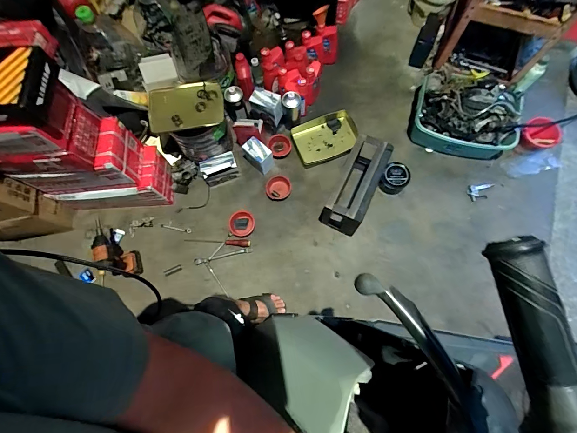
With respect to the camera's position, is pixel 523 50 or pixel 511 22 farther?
pixel 523 50

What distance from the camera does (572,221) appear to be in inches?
54.89

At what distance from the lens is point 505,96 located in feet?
4.378

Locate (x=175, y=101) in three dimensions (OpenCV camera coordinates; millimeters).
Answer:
(-493, -503, 1283)

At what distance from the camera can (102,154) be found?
1.086 meters

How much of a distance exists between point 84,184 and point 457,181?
5.417 ft

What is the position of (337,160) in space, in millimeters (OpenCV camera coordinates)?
(245, -281, 1483)

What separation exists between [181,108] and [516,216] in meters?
1.551

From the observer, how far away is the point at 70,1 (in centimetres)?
134.3

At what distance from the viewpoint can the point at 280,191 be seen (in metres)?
1.430

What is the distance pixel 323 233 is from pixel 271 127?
0.583 m

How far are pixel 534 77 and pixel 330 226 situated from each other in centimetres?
113.3

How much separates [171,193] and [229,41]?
0.773m

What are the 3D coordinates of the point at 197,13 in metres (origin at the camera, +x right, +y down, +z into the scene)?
(-0.370, -0.822, 1.190)

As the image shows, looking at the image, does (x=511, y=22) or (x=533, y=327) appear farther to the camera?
(x=511, y=22)

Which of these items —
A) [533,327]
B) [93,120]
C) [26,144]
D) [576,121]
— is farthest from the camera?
[576,121]

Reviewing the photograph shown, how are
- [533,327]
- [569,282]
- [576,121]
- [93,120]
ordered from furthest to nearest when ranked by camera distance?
[576,121], [569,282], [93,120], [533,327]

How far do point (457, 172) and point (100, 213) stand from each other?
1.759m

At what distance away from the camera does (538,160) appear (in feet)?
4.772

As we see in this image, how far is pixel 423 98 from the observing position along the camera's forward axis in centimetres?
137.9

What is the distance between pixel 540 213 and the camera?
1356 mm

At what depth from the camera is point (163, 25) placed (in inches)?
52.09

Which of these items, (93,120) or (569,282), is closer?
(93,120)
